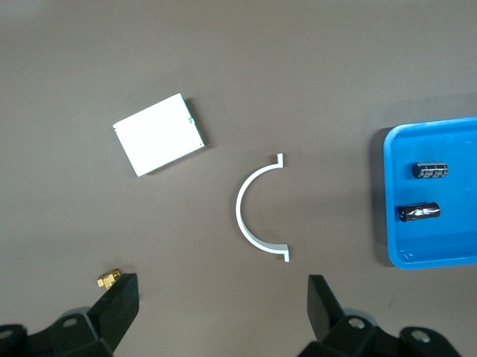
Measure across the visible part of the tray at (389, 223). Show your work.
Physical size ≈ 26.2 cm
Edge pixels: (430, 122), (430, 267)
Apparent size = 267 - 122 = 145 px
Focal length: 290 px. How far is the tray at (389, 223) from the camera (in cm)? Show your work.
Depth = focal length * physical size / apparent size = 290 * 26.2 / 145 = 52.4 cm
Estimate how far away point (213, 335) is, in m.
0.58
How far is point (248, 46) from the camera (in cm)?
51.1
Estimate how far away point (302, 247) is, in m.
0.55
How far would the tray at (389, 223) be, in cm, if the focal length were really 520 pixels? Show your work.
Depth = focal length * physical size / apparent size = 520 * 26.2 / 145 = 94.0 cm
